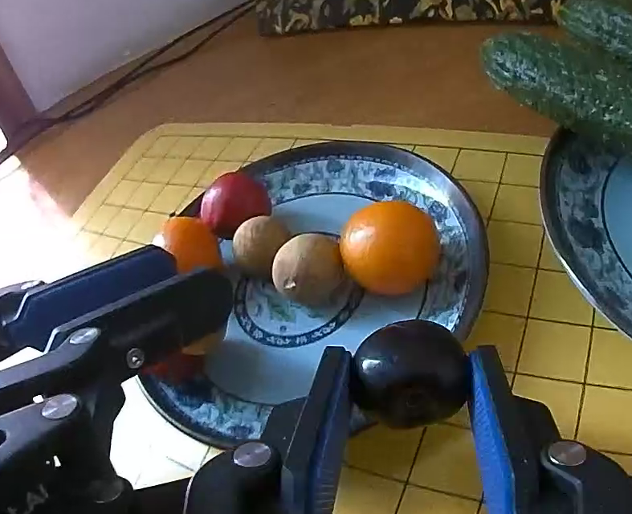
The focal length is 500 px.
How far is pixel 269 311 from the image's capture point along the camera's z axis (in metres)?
0.196

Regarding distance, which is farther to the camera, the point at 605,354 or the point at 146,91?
the point at 146,91

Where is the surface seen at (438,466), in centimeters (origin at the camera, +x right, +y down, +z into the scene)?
(3.6, 6.5, 14.0)

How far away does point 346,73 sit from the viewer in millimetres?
323

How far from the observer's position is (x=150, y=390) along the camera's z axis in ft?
0.566

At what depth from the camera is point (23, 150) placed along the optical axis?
0.442 metres

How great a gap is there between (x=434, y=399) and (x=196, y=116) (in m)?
0.298

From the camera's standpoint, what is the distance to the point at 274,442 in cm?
9.0

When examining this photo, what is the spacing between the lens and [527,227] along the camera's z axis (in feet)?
0.613

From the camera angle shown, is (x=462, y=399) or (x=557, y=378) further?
(x=557, y=378)

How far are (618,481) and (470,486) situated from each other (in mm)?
76

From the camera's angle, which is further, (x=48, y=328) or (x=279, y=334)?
(x=279, y=334)

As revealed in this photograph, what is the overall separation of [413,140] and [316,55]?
0.154m

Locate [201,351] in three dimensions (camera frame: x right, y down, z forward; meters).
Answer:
(-0.043, 0.034, 0.177)

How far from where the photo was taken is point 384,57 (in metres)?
0.325

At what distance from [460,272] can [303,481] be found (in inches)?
4.47

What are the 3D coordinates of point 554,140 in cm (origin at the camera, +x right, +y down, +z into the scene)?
(9.9, -4.9, 18.5)

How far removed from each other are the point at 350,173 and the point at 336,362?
0.132m

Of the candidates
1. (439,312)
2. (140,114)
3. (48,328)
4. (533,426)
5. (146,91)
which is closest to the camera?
(533,426)

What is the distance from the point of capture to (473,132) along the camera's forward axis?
0.794ft

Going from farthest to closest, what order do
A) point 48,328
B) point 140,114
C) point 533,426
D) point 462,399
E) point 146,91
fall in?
point 146,91 → point 140,114 → point 48,328 → point 462,399 → point 533,426

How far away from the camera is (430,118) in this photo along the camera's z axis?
260 mm

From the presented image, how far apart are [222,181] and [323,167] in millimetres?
51
